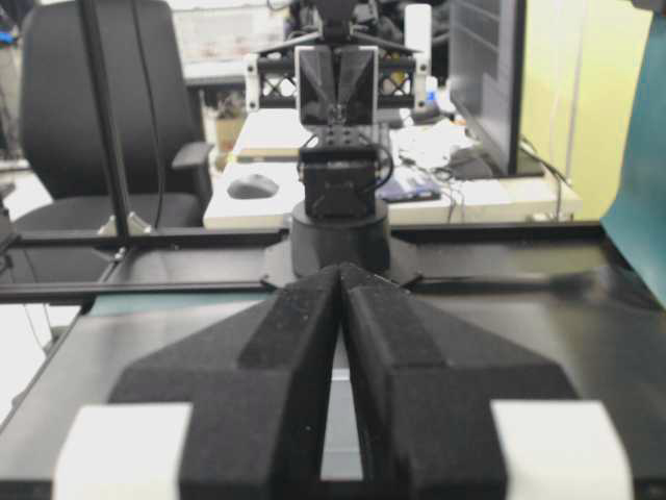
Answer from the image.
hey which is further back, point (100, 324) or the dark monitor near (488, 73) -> The dark monitor near (488, 73) lies farther out.
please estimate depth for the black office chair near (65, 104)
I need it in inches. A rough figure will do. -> I'd say 70 in.
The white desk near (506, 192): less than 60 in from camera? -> Yes
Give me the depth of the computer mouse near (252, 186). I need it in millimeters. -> 1160 mm from the camera.
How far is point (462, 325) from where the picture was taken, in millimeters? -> Somewhere near 105 mm.
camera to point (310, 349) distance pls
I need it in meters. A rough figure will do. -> About 0.10 m.
